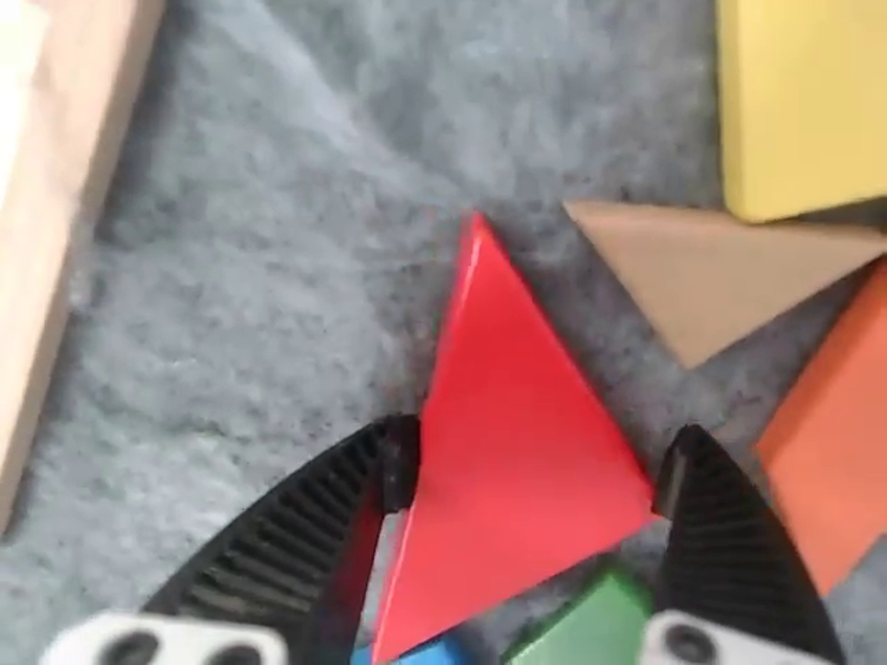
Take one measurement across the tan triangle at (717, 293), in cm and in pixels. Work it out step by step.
Real size ≈ 2.3 cm
Opposite edges: (711, 356), (726, 214)
Size in the image = √((726 − 711)² + (356 − 214)²) = 143 px
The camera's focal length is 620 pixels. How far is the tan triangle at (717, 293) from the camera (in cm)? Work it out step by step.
Depth = focal length × real size ÷ size in the image = 620 × 2.3 ÷ 143 = 10.0 cm
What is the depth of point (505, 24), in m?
0.085
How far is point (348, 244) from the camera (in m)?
0.101
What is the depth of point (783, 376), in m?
0.110
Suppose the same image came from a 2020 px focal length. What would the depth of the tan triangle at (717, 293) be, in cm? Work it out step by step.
Depth = focal length × real size ÷ size in the image = 2020 × 2.3 ÷ 143 = 32.5 cm
